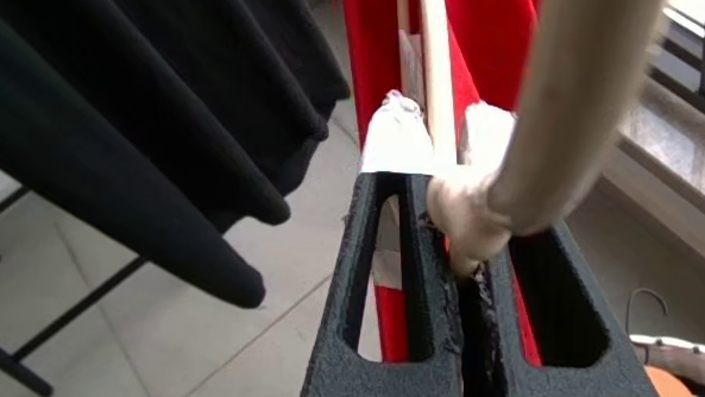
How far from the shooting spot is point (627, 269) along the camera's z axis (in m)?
1.289

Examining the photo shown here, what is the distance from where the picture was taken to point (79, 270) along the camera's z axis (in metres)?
1.635

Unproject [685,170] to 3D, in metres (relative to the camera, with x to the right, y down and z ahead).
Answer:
(0.459, -0.038, 1.043)

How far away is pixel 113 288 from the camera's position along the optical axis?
4.819 ft

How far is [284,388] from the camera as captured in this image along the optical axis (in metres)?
1.335

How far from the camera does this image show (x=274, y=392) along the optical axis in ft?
4.388

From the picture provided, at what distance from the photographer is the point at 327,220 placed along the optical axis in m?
1.474

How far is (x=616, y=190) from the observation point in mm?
1339

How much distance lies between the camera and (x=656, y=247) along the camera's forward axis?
128.2cm

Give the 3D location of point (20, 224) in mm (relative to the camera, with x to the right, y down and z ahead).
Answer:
(-740, 57, 1769)

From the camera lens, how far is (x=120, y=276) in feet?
4.845
